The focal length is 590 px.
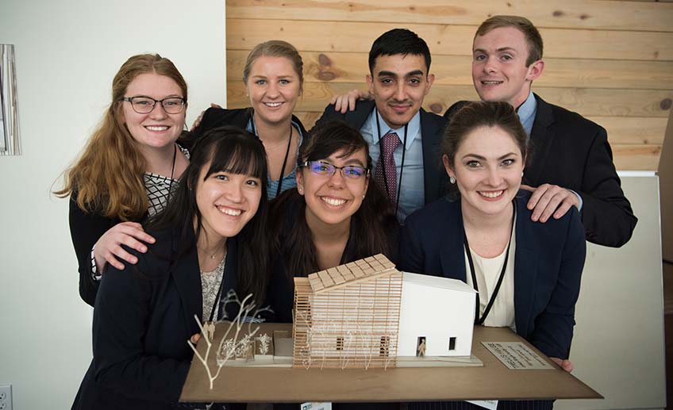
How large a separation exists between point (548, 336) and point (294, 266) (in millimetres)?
929

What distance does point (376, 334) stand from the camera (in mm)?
1639

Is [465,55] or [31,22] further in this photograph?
[465,55]

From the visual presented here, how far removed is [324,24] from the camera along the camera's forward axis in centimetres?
342

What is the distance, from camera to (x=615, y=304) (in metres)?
3.92

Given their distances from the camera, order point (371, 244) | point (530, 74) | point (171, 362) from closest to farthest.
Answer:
point (171, 362) < point (371, 244) < point (530, 74)

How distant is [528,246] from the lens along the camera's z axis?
6.60 feet

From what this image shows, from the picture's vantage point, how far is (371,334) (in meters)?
1.63

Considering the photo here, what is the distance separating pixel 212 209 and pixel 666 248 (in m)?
6.36

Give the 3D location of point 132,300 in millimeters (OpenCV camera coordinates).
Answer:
(-636, 299, 1839)

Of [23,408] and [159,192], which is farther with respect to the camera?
[23,408]

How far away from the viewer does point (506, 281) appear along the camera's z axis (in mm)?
2037

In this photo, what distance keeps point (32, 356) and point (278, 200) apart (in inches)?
76.9

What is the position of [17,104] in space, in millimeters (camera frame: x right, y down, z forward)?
(-1666, -527, 3090)

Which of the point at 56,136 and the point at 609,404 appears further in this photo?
the point at 609,404

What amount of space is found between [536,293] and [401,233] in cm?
52

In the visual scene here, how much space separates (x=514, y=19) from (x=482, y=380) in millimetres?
1755

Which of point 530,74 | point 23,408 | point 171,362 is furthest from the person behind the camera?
point 23,408

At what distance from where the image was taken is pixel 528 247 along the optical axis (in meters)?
2.01

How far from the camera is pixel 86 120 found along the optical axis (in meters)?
3.13

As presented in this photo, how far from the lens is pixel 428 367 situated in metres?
1.65

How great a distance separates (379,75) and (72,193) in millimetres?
1397

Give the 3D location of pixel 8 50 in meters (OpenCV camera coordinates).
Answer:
(-1.69, -0.80, 3.04)
